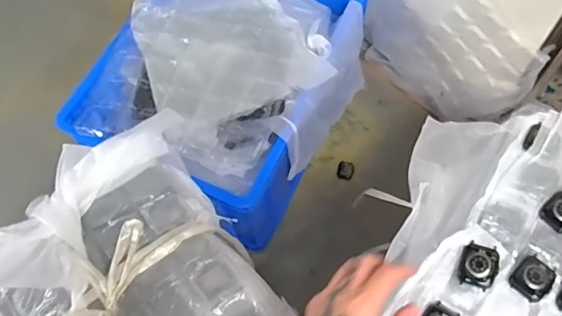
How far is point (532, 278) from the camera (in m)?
0.49
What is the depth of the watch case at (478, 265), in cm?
50.1
